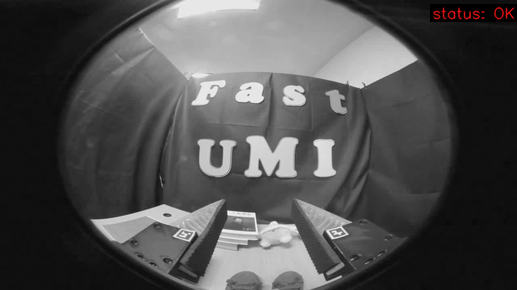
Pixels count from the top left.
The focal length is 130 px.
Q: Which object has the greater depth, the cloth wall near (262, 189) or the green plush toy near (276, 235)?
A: The cloth wall.
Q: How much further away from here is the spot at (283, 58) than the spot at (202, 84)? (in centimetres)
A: ~61.0 centimetres.
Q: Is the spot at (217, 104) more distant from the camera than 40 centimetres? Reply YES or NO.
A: YES.
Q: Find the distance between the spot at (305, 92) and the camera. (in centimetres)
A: ~103.4 centimetres.
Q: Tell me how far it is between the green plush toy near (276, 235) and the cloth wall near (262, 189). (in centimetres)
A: ~45.4 centimetres.
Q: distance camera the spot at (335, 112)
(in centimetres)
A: ~97.1 centimetres.
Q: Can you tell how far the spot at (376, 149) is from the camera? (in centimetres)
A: ~78.0 centimetres.
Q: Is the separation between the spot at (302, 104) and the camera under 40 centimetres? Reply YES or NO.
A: NO.
